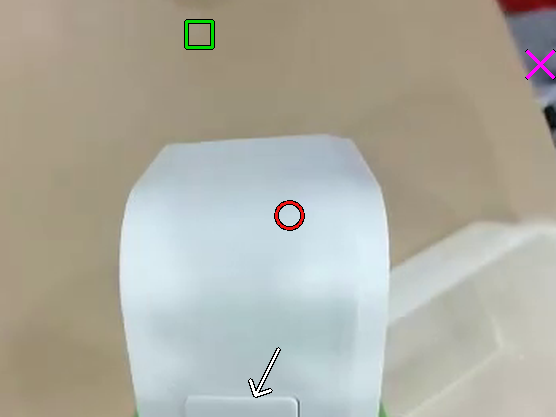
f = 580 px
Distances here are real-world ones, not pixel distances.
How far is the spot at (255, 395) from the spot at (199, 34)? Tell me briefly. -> Roughly 36.9 cm in a straight line.
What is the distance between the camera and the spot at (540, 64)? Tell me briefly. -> 155.9 cm from the camera.
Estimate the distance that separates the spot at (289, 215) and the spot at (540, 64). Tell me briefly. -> About 171.6 cm apart.
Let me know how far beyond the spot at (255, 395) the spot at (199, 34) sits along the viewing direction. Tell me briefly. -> Looks like 32.6 cm.
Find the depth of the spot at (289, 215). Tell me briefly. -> About 8.9 cm.
